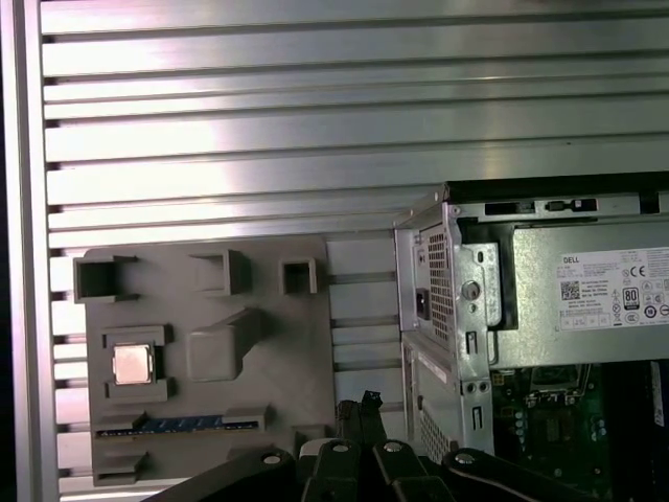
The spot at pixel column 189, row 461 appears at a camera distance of 36.7 cm.
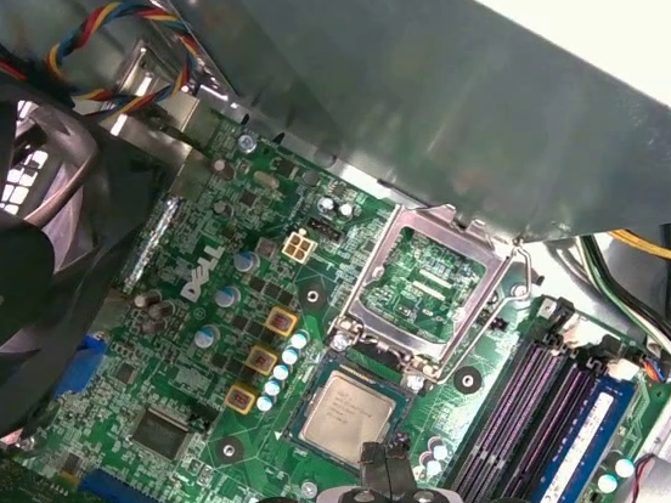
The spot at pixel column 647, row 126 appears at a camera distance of 7.0 cm.
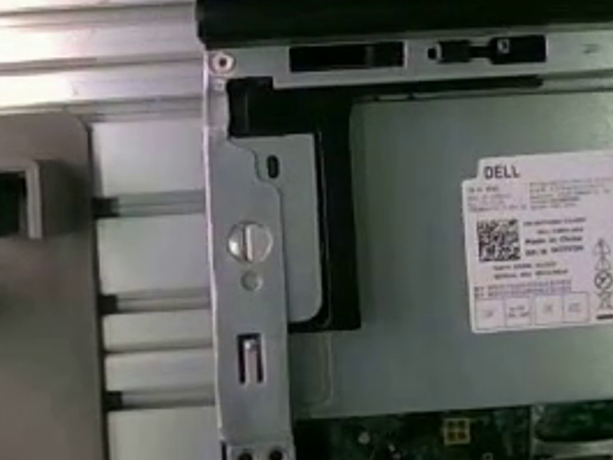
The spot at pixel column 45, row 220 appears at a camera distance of 34.1 cm.
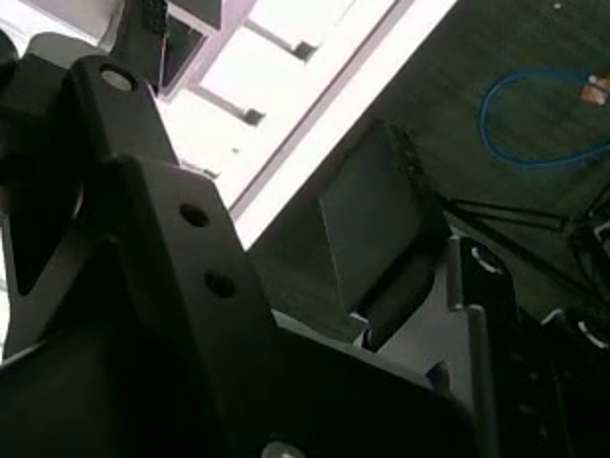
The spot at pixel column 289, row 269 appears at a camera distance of 155.2 cm.
